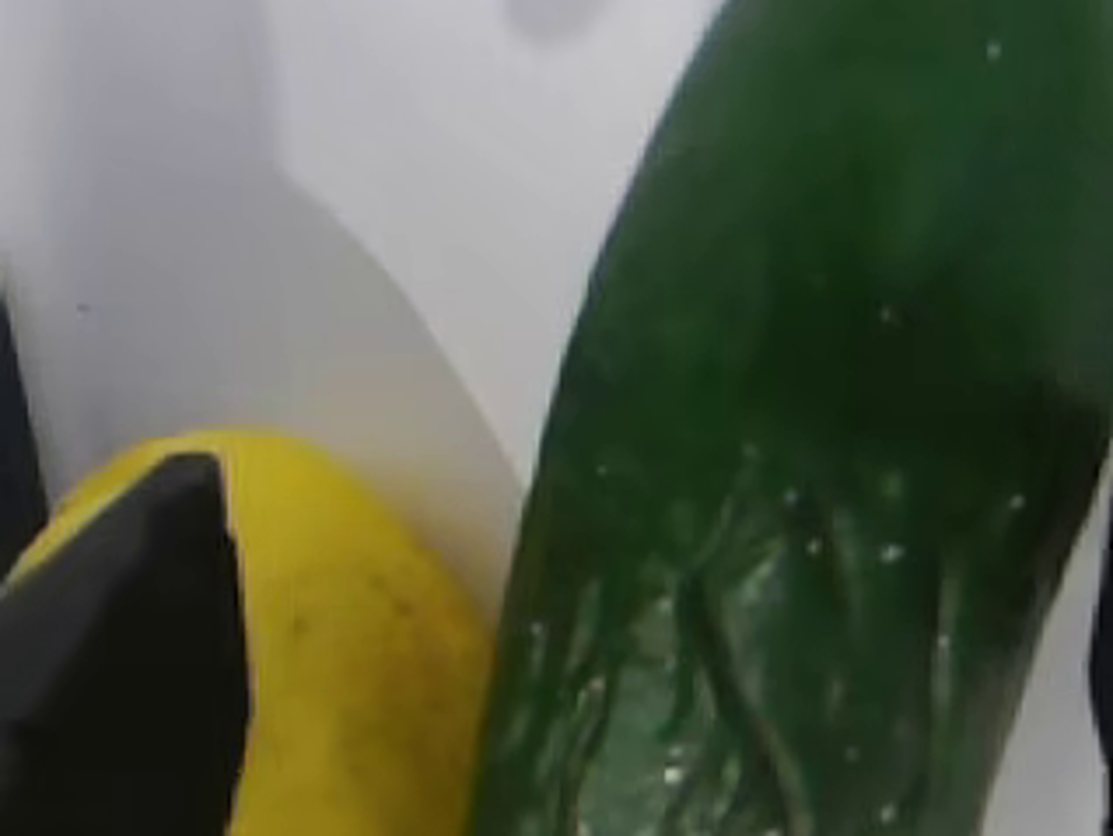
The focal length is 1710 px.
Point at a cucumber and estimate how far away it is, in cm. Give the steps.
Location: (845, 484)
Edge pixels: (551, 402), (1074, 546)
Size in the image = √((1074 - 551)² + (546 - 402)²) = 542 px
Actual size ≈ 3.7 cm
Depth = focal length × actual size / size in the image = 1710 × 3.7 / 542 = 11.7 cm
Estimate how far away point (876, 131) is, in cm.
10.3
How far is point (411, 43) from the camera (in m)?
0.174
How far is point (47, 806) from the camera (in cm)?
8.7
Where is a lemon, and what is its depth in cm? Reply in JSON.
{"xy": [334, 799], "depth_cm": 15.1}
